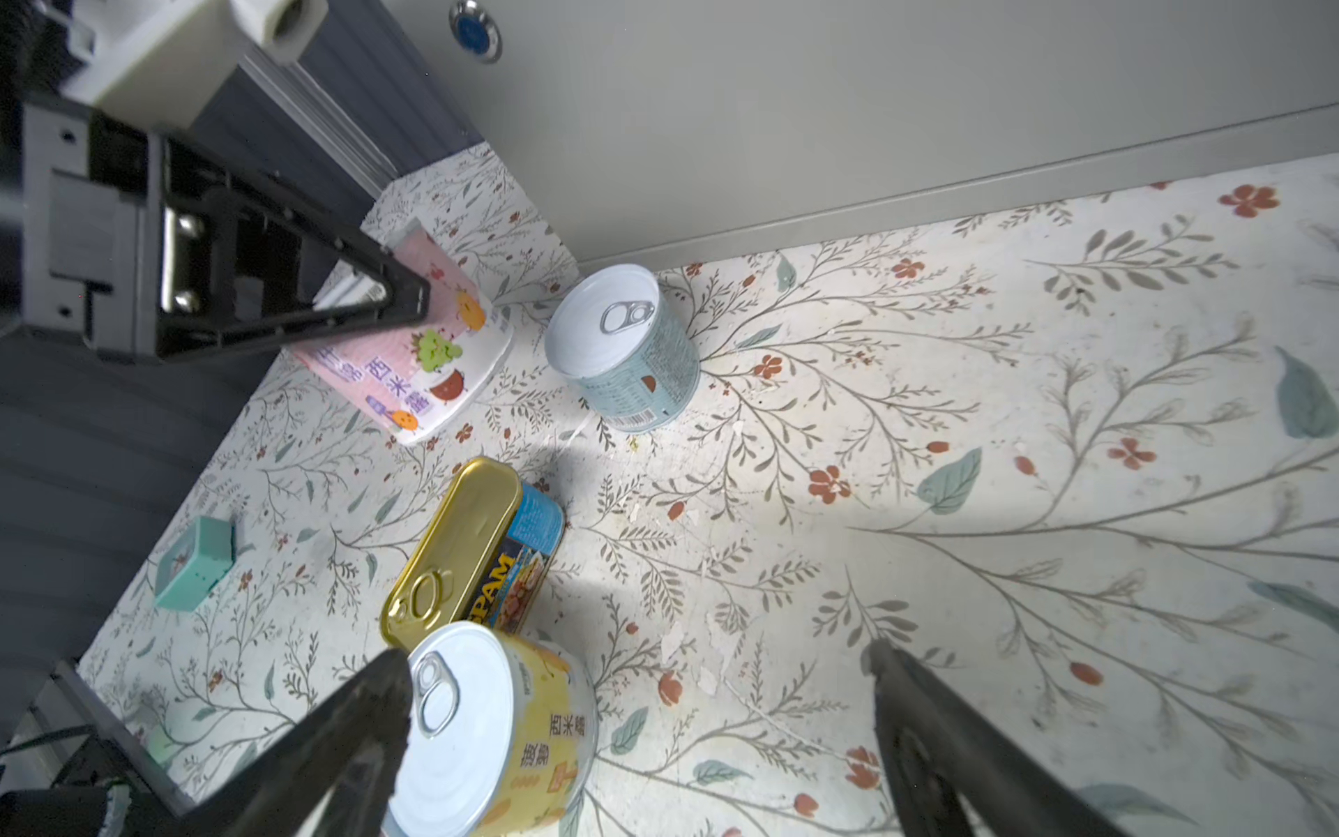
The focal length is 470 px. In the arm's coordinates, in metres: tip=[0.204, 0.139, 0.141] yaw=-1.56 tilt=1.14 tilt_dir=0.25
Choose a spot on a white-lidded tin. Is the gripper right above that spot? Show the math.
White-lidded tin: pixel (616, 338)
Where the gripper would land: (785, 718)
Error right in the picture ≈ -0.048 m
Error up in the picture ≈ 0.163 m
Picture right, in the arm's axes = (cos(yaw), sin(yaw)) = (cos(-1.56), sin(-1.56)) = (0.011, -1.000)
Picture up, in the arm's axes = (-sin(yaw), cos(yaw)) = (1.000, 0.011)
Move = error right * picture right + error up * picture up = -0.048 * (0.011, -1.000) + 0.163 * (1.000, 0.011) = (0.162, 0.050) m
New position = tip + move = (0.204, 0.139) + (0.162, 0.050) = (0.366, 0.189) m
Length of the move = sqrt(0.162^2 + 0.050^2) = 0.170 m
Lined up (within 0.02 m)? 0.170 >= 0.02, so no
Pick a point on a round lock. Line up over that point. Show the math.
Round lock: pixel (476, 33)
Where the gripper would land: (785, 718)
Error right in the picture ≈ -0.068 m
Error up in the picture ≈ 0.273 m
Picture right, in the arm's axes = (cos(yaw), sin(yaw)) = (cos(-1.56), sin(-1.56)) = (0.011, -1.000)
Picture up, in the arm's axes = (-sin(yaw), cos(yaw)) = (1.000, 0.011)
Move = error right * picture right + error up * picture up = -0.068 * (0.011, -1.000) + 0.273 * (1.000, 0.011) = (0.272, 0.071) m
New position = tip + move = (0.204, 0.139) + (0.272, 0.071) = (0.476, 0.210) m
Length of the move = sqrt(0.272^2 + 0.071^2) = 0.281 m
Lined up already (within 0.02 m)? 0.281 >= 0.02, so no
